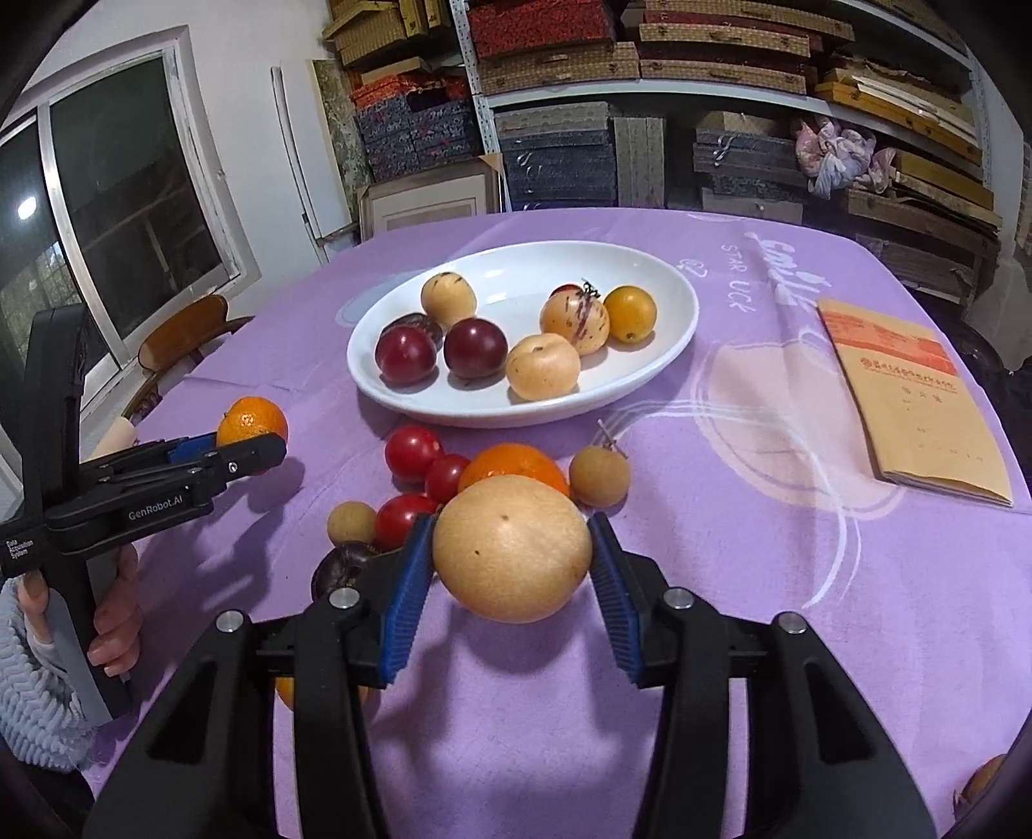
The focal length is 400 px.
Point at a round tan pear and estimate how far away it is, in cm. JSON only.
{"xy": [511, 555], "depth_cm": 9.7}
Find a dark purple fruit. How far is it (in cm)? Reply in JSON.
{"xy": [341, 568], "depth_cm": 15.2}
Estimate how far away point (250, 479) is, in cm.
24.0
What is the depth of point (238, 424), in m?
0.183
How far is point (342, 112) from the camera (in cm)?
117.2
